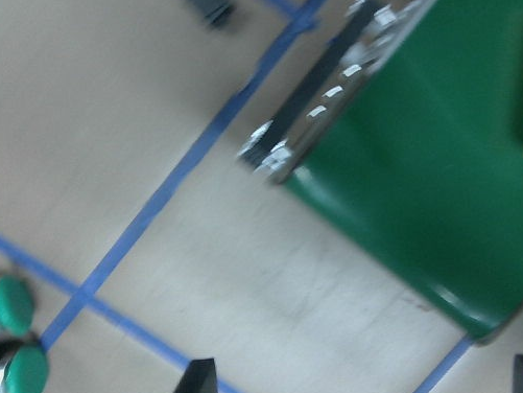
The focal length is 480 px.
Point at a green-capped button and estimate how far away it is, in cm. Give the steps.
Pixel: (10, 298)
Opposite edges: (12, 277), (12, 333)
Apparent size = 333 - 277 = 56 px
Actual size ≈ 3.7 cm
Distance from the camera = focal length · actual size / apparent size = 480 · 3.7 / 56 = 31.7 cm
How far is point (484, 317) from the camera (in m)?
0.273
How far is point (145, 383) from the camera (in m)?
0.342
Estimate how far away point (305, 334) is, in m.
0.347
